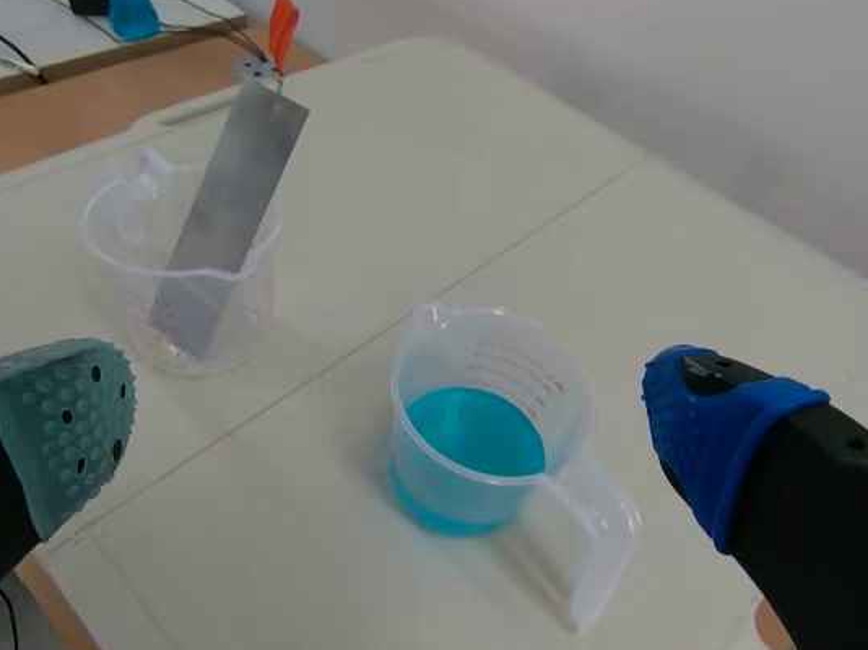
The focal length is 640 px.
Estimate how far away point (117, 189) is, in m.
0.326
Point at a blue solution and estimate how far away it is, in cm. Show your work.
Pixel: (134, 15)
Edges: (109, 6), (149, 4)
Span in the image = √((149 − 109)² + (6 − 4)²) = 40 px
Actual span ≈ 5.7 cm
Distance = focal length × actual span / span in the image = 640 × 5.7 / 40 = 91.2 cm
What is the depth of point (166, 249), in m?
0.369
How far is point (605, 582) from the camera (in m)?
0.274
